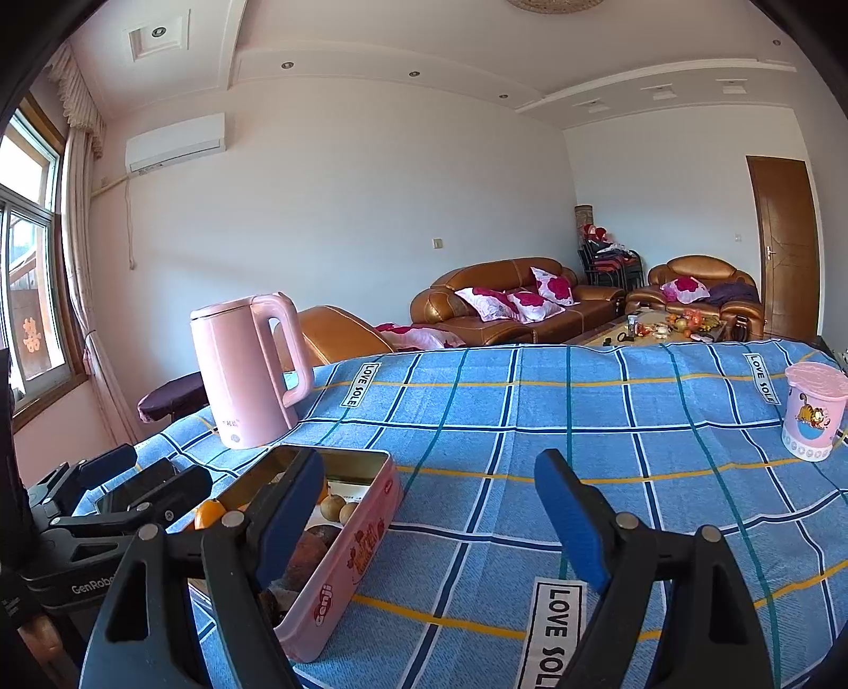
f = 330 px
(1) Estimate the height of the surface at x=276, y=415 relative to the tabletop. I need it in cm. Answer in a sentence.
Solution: Relative to the tabletop, the height of the surface at x=276, y=415 is 2.6 centimetres.
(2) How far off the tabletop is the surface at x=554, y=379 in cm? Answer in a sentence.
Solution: Relative to the tabletop, the height of the surface at x=554, y=379 is 2.9 centimetres.
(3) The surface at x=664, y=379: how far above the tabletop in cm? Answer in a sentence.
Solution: Relative to the tabletop, the height of the surface at x=664, y=379 is 2.9 centimetres.
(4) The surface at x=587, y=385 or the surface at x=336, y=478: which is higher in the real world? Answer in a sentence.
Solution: The one that's higher is the surface at x=587, y=385.
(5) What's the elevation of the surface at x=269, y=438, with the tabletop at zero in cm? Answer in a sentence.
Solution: Relative to the tabletop, the height of the surface at x=269, y=438 is 0.0 centimetres.
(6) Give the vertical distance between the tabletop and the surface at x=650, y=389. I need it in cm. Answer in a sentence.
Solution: The surface at x=650, y=389 is 2.1 centimetres above the tabletop.
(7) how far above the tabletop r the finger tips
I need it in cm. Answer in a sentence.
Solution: The fingertips are 13.3 centimetres off the tabletop.
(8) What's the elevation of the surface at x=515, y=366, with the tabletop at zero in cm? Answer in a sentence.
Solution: Relative to the tabletop, the height of the surface at x=515, y=366 is 4.0 centimetres.
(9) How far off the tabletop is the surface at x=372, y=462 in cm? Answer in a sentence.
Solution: Relative to the tabletop, the height of the surface at x=372, y=462 is 3.1 centimetres.
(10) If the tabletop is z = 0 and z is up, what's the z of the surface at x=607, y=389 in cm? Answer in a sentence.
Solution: The surface at x=607, y=389 is 2.1 centimetres above the tabletop.
